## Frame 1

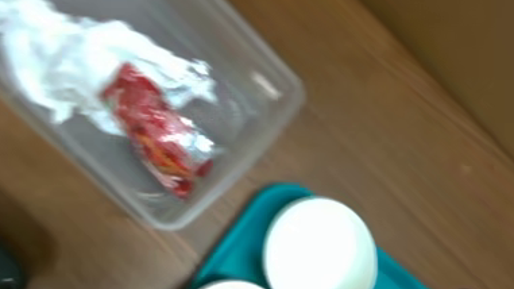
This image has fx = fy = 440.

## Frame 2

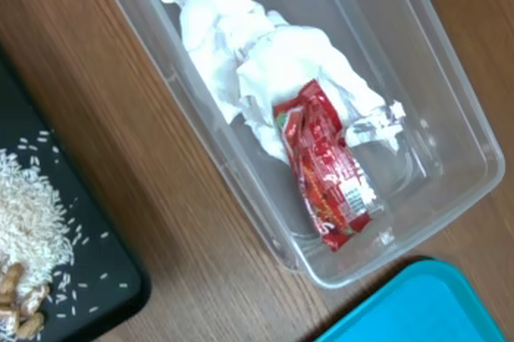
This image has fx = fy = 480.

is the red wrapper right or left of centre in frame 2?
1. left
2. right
2

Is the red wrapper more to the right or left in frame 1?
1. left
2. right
1

